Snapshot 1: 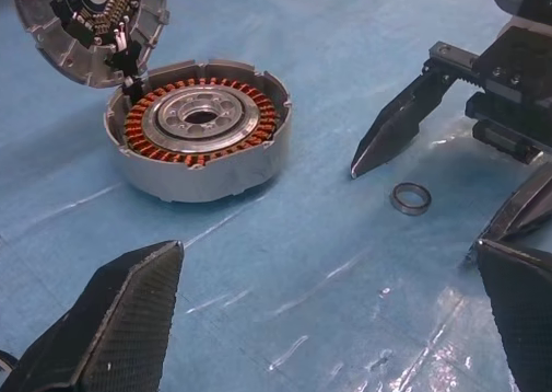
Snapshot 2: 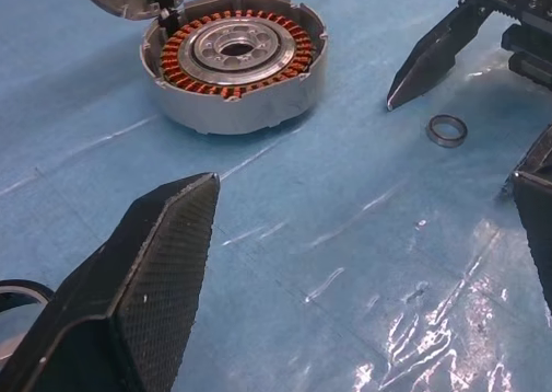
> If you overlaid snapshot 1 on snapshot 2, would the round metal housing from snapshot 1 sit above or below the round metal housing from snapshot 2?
Below
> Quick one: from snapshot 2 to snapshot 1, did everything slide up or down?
Down
